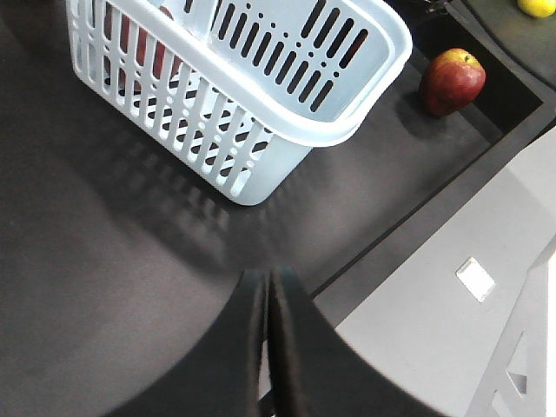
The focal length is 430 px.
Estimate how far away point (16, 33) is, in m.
0.410
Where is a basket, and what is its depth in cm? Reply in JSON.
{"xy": [241, 86], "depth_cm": 26.5}
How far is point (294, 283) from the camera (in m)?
0.105
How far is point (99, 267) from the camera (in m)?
0.322
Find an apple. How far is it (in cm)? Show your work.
Location: (453, 82)
Edge pixels: (430, 63), (469, 103)
Apparent size = √((469 − 430)² + (103 − 63)²) = 56 px
Physical size ≈ 7.1 cm
Distance = focal length × physical size ÷ apparent size = 430 × 7.1 ÷ 56 = 54.5 cm
